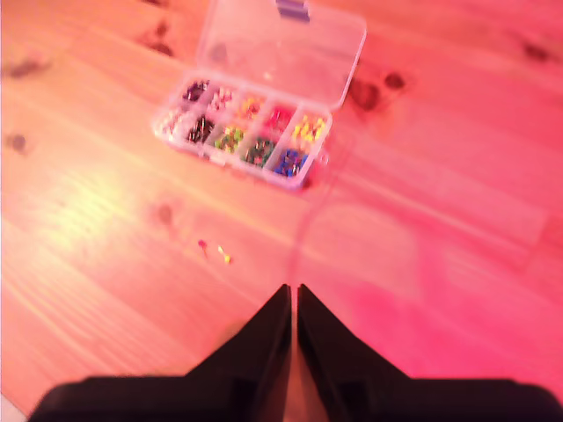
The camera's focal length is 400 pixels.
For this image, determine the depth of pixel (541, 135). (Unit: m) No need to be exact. Somewhere near 0.27 meters.
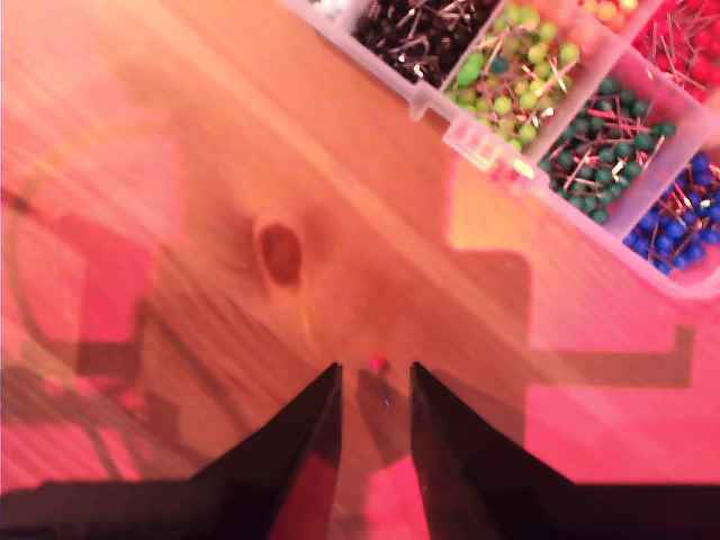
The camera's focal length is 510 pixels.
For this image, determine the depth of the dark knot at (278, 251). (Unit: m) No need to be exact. Somewhere near 0.13 meters.
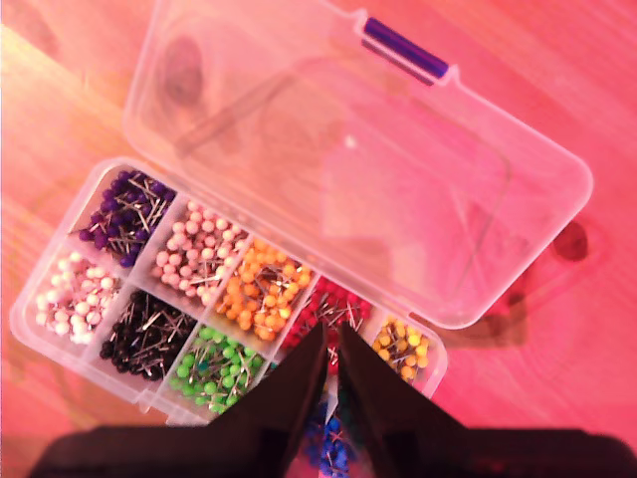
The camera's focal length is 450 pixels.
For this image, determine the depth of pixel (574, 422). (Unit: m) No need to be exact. Somewhere near 0.17 meters.
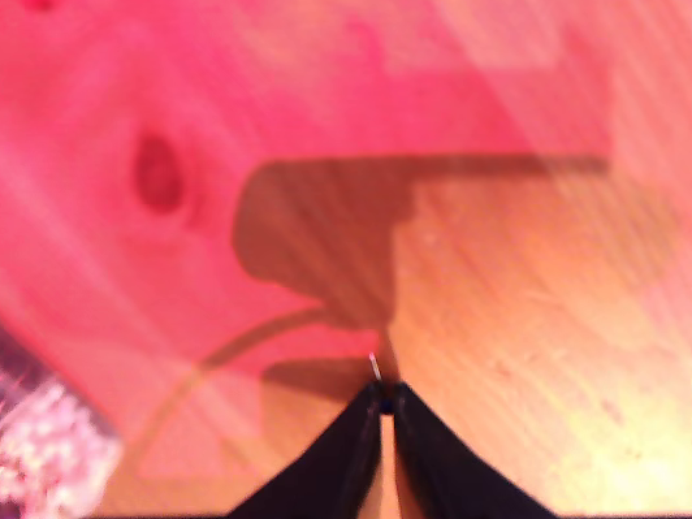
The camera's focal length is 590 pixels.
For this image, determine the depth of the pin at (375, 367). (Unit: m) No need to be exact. Somewhere near 0.13 meters.
